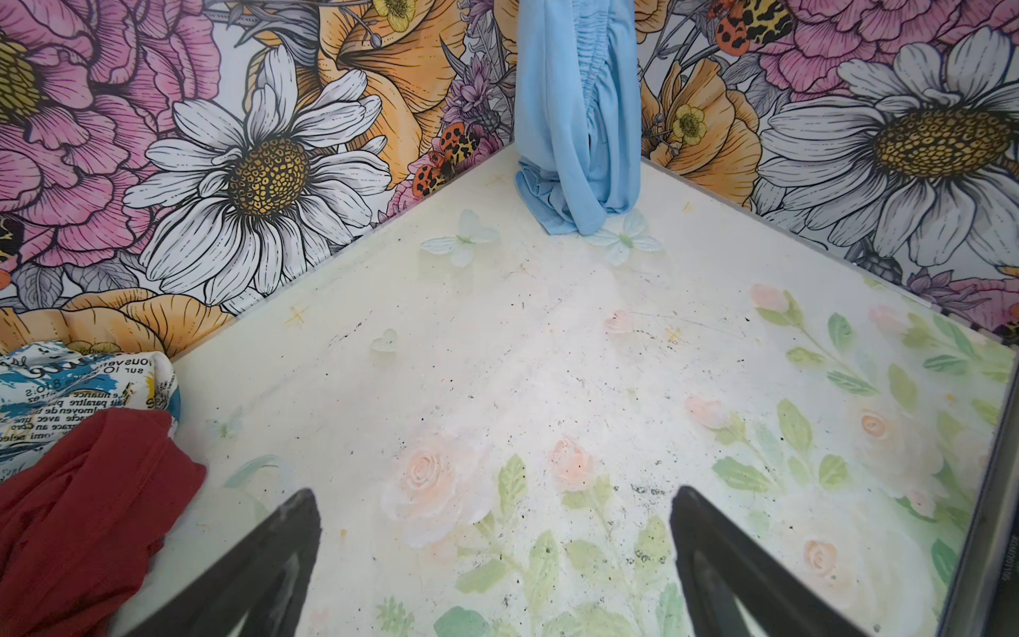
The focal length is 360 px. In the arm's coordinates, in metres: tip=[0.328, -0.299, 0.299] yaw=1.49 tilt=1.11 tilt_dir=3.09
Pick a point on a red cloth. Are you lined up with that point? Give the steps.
Red cloth: at (90, 509)
Spot straight below the gripper: (514, 572)
Offset right in the image ~ -0.324 m
Offset up in the image ~ 0.038 m
Image right, in the arm's axes = (cos(yaw), sin(yaw)) = (cos(1.49), sin(1.49)) = (0.081, 0.997)
Image up, in the arm's axes = (-sin(yaw), cos(yaw)) = (-0.997, 0.081)
Move = offset right * image right + offset up * image up = -0.324 * (0.081, 0.997) + 0.038 * (-0.997, 0.081) = (-0.064, -0.320) m
Goal = tip + move = (0.328, -0.299) + (-0.064, -0.320) = (0.264, -0.619) m
Length of the move = sqrt((-0.064)**2 + (-0.320)**2) = 0.326 m
Lined up (within 0.02 m)? 0.326 >= 0.02, so no
